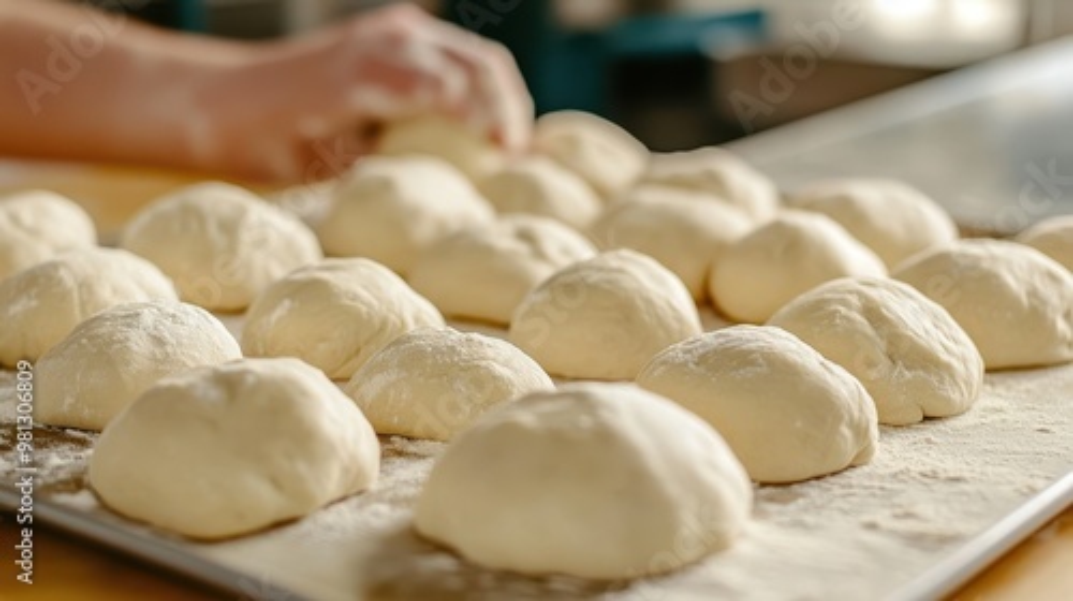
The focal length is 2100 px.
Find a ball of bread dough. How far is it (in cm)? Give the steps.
Position in the image: (586, 488)
Opposite edges: (423, 492), (745, 484)
Apparent size = √((745 − 423)² + (492 − 484)²) = 322 px
Real size ≈ 8.2 cm
Distance from the camera = focal length × real size ÷ apparent size = 2100 × 8.2 ÷ 322 = 53.5 cm
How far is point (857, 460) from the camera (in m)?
0.61
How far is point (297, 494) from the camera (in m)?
0.56
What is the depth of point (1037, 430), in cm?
64.7
